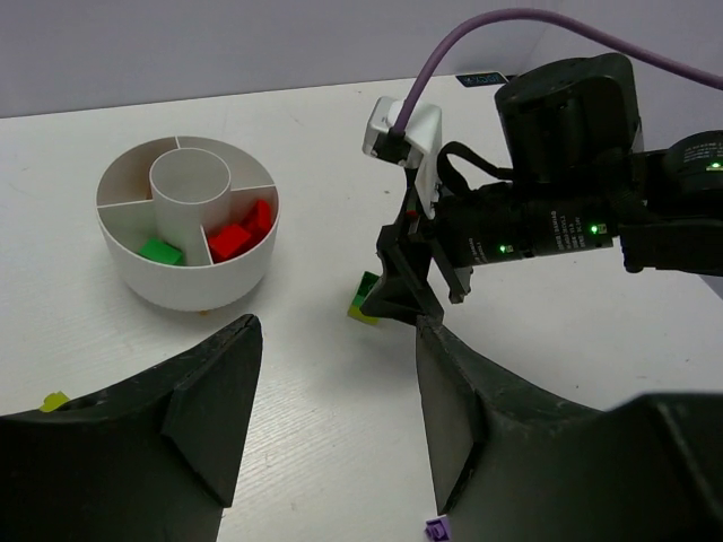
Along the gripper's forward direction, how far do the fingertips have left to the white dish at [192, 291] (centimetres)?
Depth-wise, along the approach, the white dish at [192, 291] lies in front of the fingers by 13 cm.

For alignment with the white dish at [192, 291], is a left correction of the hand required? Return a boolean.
true

